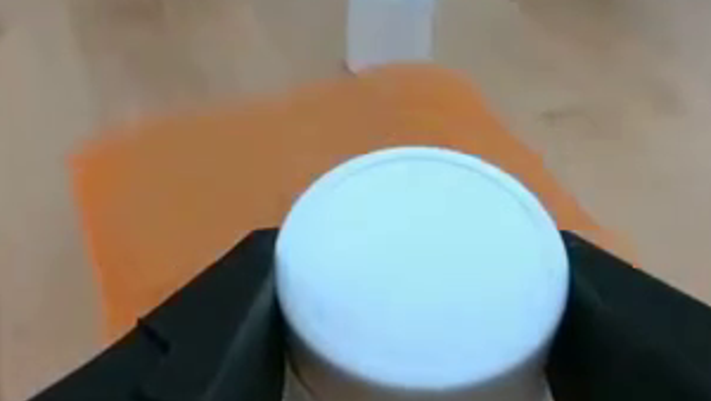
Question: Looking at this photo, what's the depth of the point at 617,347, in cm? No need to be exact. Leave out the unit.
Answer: 8

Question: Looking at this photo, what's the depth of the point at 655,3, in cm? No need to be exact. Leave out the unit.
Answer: 46

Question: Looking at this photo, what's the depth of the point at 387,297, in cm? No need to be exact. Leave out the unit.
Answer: 9

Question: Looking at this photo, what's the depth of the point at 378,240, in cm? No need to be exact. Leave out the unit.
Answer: 10

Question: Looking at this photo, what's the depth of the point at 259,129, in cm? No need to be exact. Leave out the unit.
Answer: 25

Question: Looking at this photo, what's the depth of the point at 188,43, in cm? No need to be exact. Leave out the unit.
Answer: 40

